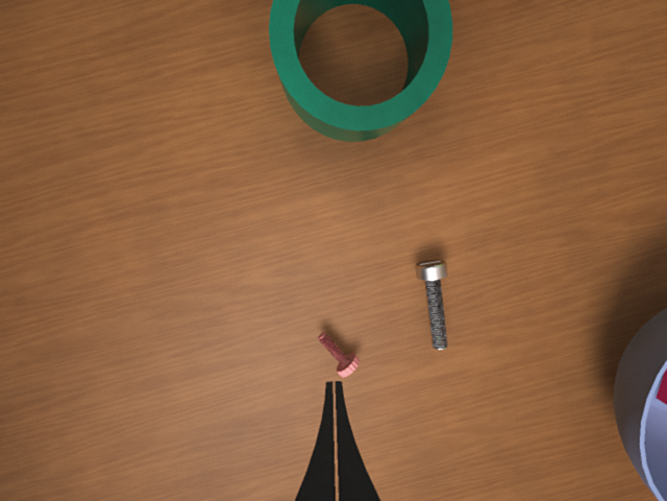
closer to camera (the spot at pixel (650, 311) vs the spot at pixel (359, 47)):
The spot at pixel (359, 47).
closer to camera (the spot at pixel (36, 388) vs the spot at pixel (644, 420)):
The spot at pixel (644, 420).
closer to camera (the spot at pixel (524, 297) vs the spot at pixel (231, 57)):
The spot at pixel (231, 57).
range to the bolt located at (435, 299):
26 cm.
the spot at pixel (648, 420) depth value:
29 cm.
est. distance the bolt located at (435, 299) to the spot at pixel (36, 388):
31 cm.
